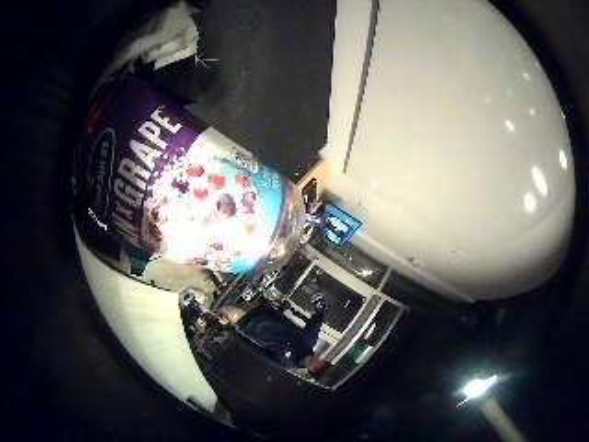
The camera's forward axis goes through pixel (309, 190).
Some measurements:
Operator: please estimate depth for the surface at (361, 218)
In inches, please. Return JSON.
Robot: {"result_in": 47.9}
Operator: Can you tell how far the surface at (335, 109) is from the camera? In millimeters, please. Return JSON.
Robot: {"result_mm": 669}
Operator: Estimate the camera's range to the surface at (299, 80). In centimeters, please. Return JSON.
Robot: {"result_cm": 42.0}
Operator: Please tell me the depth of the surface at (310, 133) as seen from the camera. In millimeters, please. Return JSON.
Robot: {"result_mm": 649}
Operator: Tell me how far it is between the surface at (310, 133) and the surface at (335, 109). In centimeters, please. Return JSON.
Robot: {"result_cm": 19.1}
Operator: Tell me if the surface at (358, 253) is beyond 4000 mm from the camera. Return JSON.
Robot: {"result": false}
